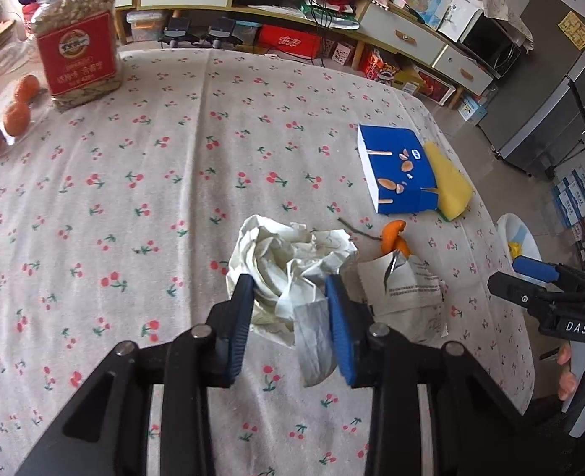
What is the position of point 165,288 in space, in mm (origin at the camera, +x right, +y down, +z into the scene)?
(-80, 33, 149)

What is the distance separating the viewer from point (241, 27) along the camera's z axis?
0.792m

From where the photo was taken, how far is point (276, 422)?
0.134m

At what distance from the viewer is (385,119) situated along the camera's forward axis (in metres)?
0.311

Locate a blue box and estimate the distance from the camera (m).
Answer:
(398, 174), 0.228 m

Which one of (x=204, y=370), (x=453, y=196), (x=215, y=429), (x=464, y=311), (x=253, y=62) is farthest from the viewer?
(x=253, y=62)

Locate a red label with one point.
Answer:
[79, 54]

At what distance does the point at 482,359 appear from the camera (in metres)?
0.196

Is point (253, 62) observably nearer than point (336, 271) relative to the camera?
No

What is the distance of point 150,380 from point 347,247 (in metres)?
0.111

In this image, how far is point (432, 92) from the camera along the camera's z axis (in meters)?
1.176

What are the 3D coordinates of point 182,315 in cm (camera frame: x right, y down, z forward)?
(-6.8, 4.9, 14.5)

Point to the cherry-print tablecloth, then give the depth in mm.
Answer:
[153,188], 173 mm

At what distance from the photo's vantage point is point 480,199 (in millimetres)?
325

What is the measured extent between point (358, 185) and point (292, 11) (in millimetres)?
993

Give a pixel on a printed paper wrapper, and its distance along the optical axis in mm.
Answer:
(409, 294), 167 mm

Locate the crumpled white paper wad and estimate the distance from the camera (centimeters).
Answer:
(296,256), 12.6 centimeters

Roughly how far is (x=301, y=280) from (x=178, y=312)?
0.085 meters

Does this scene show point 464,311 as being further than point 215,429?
Yes

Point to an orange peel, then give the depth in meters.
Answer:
(396, 237), 0.196 meters

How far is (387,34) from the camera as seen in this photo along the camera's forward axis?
0.833 meters

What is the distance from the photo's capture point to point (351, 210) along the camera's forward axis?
0.226 m

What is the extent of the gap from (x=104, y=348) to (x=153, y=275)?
0.061m
